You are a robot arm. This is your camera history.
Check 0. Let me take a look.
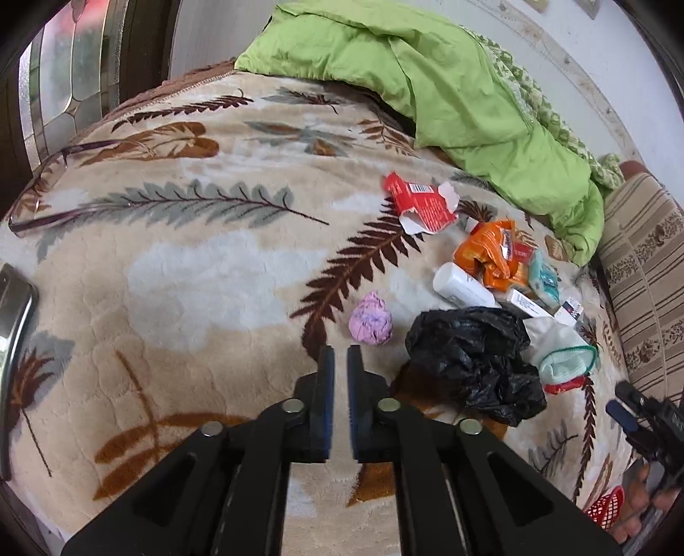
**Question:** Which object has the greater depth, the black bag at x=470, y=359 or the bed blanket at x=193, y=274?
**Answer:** The bed blanket.

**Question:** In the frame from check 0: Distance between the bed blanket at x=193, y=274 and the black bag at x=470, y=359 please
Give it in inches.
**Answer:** Approx. 6.7 inches.

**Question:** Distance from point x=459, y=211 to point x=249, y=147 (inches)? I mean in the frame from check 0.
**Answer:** Approx. 11.4 inches.

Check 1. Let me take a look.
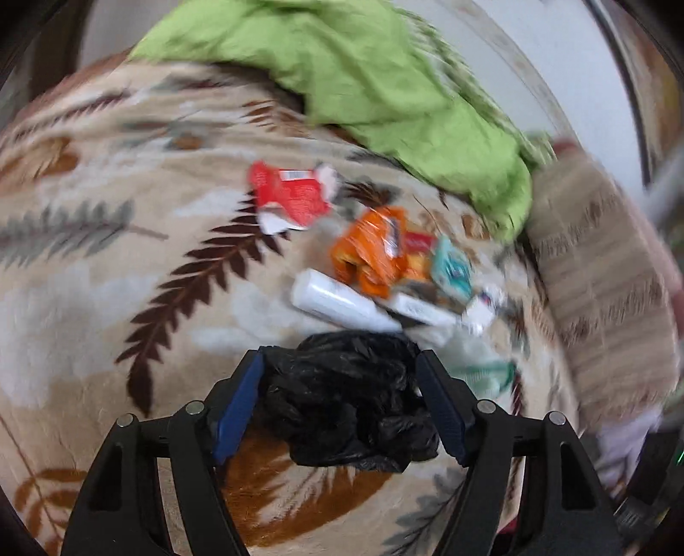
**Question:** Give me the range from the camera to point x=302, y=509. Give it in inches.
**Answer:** Approx. 4.3 inches.

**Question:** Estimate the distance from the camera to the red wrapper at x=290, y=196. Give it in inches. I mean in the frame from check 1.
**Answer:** Approx. 9.6 inches.

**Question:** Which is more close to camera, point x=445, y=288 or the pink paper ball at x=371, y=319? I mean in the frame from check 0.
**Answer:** The pink paper ball at x=371, y=319.

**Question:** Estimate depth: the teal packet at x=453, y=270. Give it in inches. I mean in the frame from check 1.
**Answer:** Approx. 11.0 inches.

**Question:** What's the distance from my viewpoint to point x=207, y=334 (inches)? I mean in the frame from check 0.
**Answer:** Approx. 5.2 inches.

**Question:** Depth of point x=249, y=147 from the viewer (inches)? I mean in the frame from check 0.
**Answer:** Approx. 9.9 inches.

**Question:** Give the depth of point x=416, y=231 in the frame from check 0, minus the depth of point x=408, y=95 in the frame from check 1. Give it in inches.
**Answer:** -5.9 inches.

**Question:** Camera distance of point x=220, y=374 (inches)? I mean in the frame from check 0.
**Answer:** Approx. 4.8 inches.

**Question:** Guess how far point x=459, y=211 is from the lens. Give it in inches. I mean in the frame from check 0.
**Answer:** Approx. 13.4 inches.

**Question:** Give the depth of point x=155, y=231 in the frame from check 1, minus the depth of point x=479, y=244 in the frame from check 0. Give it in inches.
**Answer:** -2.5 inches.

